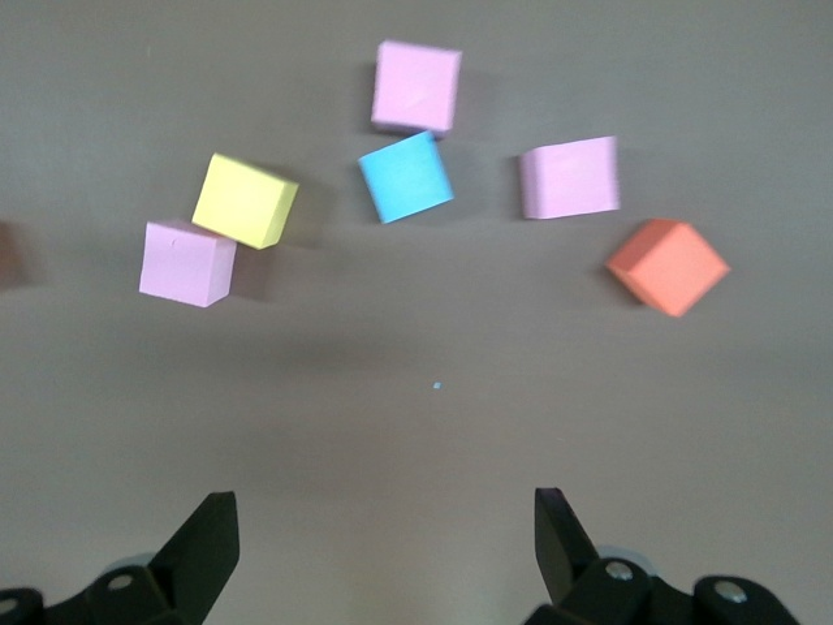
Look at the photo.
Q1. If the arm adds an item to the left end of the row formed by the pink block at x=189, y=261 and the light blue block at x=406, y=179, which one does it go next to, the pink block at x=189, y=261 or the light blue block at x=406, y=179?
A1. the pink block

Q2. If you packed items into a bag while scanning the picture left to right, would the light blue block at x=406, y=179 go in after the pink block at x=189, y=261?
A2. yes

Q3. Which image half, left or right, should the arm drop a lid in so it is on the other side from the yellow cube at x=244, y=205?
A3. right

Q4. Counting objects from the left edge of the photo, would the pink cube at x=414, y=97 be counted before the yellow cube at x=244, y=205?
A4. no

